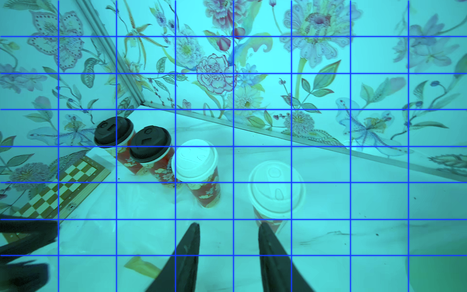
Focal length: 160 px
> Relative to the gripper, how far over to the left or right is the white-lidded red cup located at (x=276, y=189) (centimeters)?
7.1cm to the right
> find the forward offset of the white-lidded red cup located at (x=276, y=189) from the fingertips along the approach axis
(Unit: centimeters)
About 12.5cm
